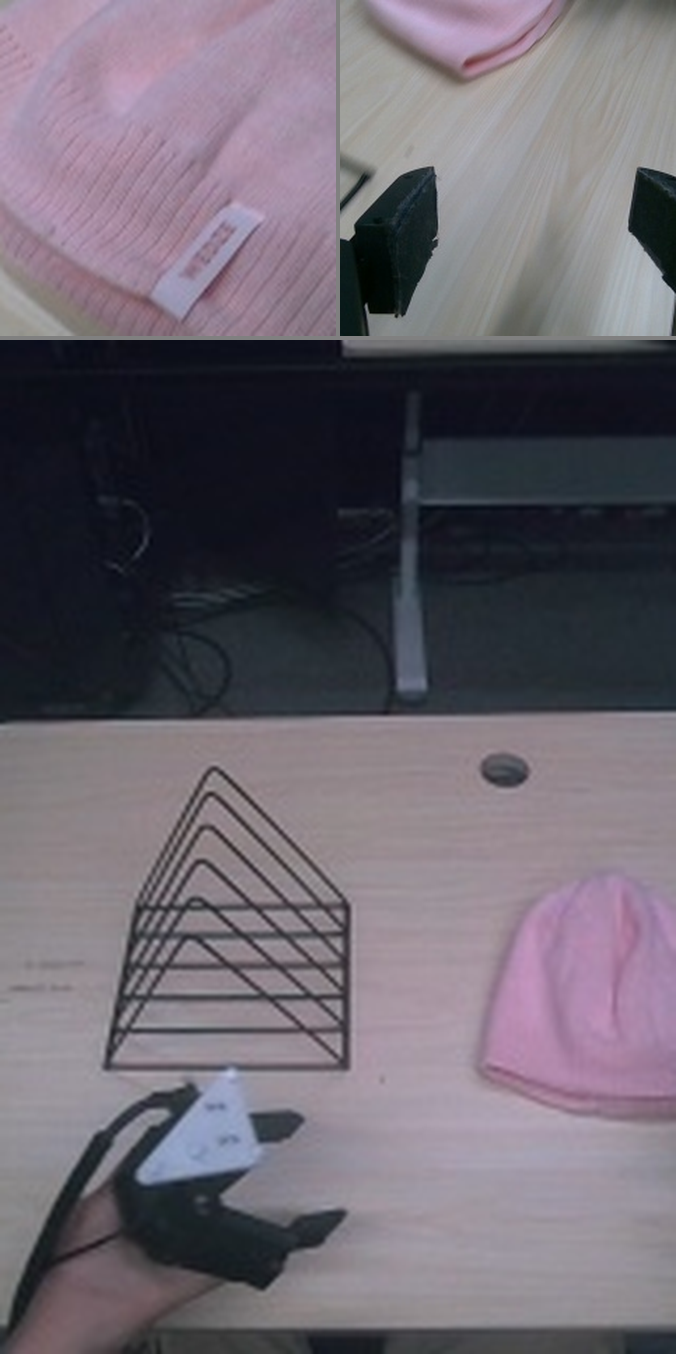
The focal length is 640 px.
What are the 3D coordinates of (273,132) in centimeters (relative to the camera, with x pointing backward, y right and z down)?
(-18.6, 2.9, -1.0)

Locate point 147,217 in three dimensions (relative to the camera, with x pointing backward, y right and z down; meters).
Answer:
(-0.173, -0.006, 0.014)

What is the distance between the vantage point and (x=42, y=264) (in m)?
0.182

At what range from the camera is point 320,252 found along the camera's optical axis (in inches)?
6.50

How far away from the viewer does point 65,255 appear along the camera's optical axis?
6.70 inches

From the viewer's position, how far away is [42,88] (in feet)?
0.662

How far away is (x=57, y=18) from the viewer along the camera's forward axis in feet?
0.808

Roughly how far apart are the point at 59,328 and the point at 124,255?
34 mm

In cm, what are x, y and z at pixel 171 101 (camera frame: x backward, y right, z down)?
(-18.6, 0.0, -1.9)

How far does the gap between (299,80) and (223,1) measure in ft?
0.133

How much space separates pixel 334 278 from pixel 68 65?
10.4cm

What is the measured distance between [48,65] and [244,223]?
0.085m

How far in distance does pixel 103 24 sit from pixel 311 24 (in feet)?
0.214

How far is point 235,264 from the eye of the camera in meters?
0.162

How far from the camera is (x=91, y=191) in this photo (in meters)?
0.178

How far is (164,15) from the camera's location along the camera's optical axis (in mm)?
212

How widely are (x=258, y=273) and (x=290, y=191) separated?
0.088 ft

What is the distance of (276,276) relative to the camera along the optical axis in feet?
0.527
